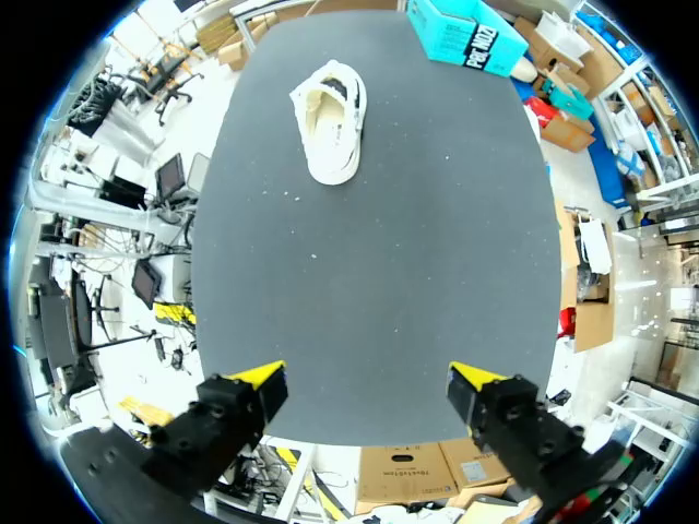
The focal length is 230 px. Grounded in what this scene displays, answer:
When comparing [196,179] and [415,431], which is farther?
[196,179]

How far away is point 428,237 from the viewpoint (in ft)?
1.065

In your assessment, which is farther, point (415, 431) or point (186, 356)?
point (186, 356)

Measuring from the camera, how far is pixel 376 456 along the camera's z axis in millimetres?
830

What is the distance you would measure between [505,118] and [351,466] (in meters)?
1.698

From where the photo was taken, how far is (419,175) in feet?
1.068

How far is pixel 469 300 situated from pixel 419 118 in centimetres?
32.5

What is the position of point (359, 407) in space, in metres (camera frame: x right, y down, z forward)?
(-0.007, 0.205, 0.326)

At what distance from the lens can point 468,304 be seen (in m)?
0.323

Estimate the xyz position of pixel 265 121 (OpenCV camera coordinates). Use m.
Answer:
(-0.190, -0.304, 0.335)

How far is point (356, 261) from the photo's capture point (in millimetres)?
327

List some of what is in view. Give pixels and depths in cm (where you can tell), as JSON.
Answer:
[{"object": "shoebox", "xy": [469, 38]}, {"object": "shoe", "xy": [331, 119], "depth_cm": 31.3}]

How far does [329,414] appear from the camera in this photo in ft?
1.071

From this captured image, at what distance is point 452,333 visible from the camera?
1.061ft

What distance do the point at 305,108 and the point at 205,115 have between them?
1.832 meters

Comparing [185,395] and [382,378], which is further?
[185,395]

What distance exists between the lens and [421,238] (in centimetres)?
32.5

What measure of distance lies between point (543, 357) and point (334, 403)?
1.281ft
